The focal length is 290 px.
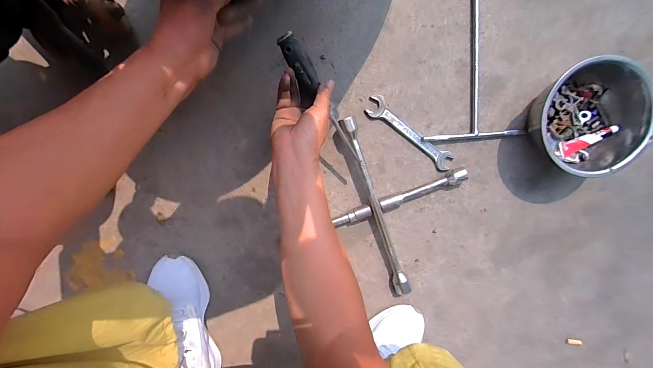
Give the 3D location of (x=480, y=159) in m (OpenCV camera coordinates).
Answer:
(0.280, -0.045, 0.534)

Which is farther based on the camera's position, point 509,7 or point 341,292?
point 509,7

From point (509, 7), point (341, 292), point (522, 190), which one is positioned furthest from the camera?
point (522, 190)

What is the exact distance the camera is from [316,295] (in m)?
0.331

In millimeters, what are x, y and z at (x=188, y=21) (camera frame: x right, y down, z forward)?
(-132, -154, 279)

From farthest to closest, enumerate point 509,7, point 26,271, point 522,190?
1. point 522,190
2. point 509,7
3. point 26,271

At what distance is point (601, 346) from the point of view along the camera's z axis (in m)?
0.599

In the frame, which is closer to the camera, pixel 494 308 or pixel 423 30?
pixel 423 30

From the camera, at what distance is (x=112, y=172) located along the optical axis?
276 millimetres

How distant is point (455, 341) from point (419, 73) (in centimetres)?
52.8

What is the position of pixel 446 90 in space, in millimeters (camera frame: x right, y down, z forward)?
(209, -162, 511)

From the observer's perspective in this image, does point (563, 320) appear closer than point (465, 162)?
No

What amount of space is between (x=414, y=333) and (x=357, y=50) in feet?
1.679

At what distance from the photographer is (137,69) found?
0.270 m

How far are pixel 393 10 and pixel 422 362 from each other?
529 mm

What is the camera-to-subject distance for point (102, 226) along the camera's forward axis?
0.525 metres

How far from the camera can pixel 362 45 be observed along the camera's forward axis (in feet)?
1.627

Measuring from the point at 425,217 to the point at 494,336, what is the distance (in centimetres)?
29.5

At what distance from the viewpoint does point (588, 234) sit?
54.3 centimetres

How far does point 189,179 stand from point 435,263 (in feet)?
1.594

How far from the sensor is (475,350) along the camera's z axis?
60.3 centimetres

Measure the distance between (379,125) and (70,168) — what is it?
0.421 meters

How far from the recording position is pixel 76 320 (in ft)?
0.987
